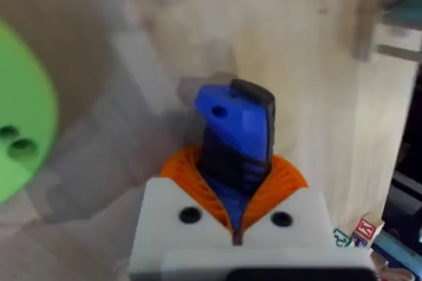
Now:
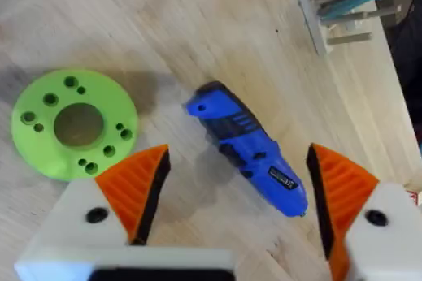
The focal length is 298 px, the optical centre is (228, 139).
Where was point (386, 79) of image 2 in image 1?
[399, 105]
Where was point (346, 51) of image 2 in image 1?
[383, 62]
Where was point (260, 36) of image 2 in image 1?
[305, 10]
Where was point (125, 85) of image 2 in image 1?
[44, 34]
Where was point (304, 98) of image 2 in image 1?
[320, 113]
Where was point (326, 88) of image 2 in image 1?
[347, 104]
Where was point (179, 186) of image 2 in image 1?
[116, 225]
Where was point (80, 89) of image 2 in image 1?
out of view
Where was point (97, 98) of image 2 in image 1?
out of view
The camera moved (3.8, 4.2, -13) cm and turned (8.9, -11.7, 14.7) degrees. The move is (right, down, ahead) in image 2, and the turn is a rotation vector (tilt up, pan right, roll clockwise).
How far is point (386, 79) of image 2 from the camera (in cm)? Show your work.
In image 1: (399, 105)
Lens distortion: small
Without the rotation = (399, 105) rotated by (-8.9, 11.7, -14.7) degrees = (476, 93)
Parallax in x = 476 - 386 = 90 px
Pixels from centre = 476 - 228 = 248 px
Depth = (focal length × move right - pixels from centre × move ahead) / parallax = (298 × 3.8 - 248 × (-13)) / 90 = (1132.4 - (-3224)) / 90 = 4356.4 / 90 = 48.4 cm
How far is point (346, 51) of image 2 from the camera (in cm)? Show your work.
In image 1: (383, 62)
Lens distortion: small
Without the rotation = (383, 62) rotated by (-8.9, 11.7, -14.7) degrees = (439, 55)
Parallax in x = 439 - 346 = 93 px
Pixels from centre = 439 - 228 = 211 px
Depth = (focal length × move right - pixels from centre × move ahead) / parallax = (298 × 3.8 - 211 × (-13)) / 93 = (1132.4 - (-2743)) / 93 = 3875.4 / 93 = 41.7 cm
